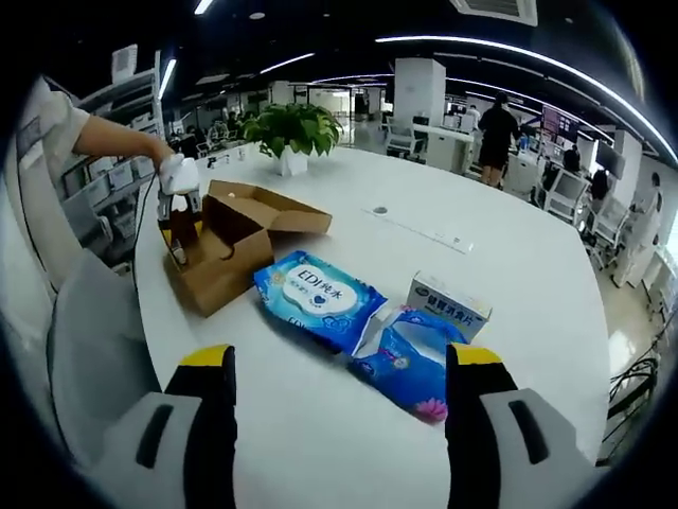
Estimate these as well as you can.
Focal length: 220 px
From where the picture was taken, the small white-and-blue carton at column 450, row 305 is about 0.254 metres away.
The estimated depth of the potted plant at column 289, row 133 from the camera is 0.692 metres.
Depth-wise, of the spot at column 198, row 414 and the blue tissue pack at column 412, row 361, the nearer is the spot at column 198, row 414.
In this image, the depth of the spot at column 372, row 98 is roughly 5.041 metres.
Comparing how far the round table at column 509, row 255 and the spot at column 345, row 103 are from the camera, the nearer is the round table at column 509, row 255.
The spot at column 484, row 207 sits 0.614 metres from the camera.
